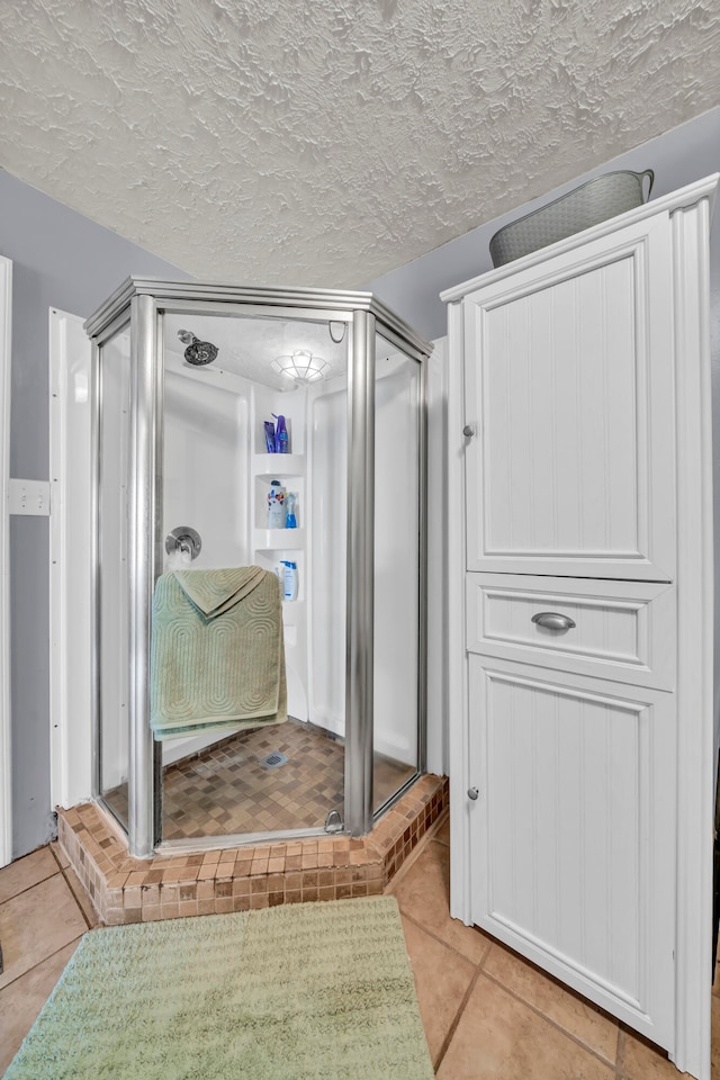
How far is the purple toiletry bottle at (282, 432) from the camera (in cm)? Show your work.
Endpoints: (281, 415), (282, 453)
Physical span ≈ 14.4 cm
Span in pixels = √((282 - 281)² + (453 - 415)²) = 38 px
Focal length ≈ 430 px
Depth = focal length × physical span / span in pixels = 430 × 14.4 / 38 = 162.9 cm
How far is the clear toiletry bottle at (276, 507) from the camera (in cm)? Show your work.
Endpoints: (276, 480), (276, 528)
Physical span ≈ 18.1 cm
Span in pixels = 528 - 480 = 48 px
Depth = focal length × physical span / span in pixels = 430 × 18.1 / 48 = 162.1 cm
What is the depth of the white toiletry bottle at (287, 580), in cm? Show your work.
Endpoints: (288, 560), (291, 601)
Physical span ≈ 14.4 cm
Span in pixels = √((291 - 288)² + (601 - 560)²) = 41 px
Depth = focal length × physical span / span in pixels = 430 × 14.4 / 41 = 151.0 cm
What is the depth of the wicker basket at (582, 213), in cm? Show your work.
Endpoints: (489, 249), (654, 176)
Physical span ≈ 42.2 cm
Span in pixels = √((654 - 489)² + (249 - 176)²) = 180 px
Depth = focal length × physical span / span in pixels = 430 × 42.2 / 180 = 100.8 cm
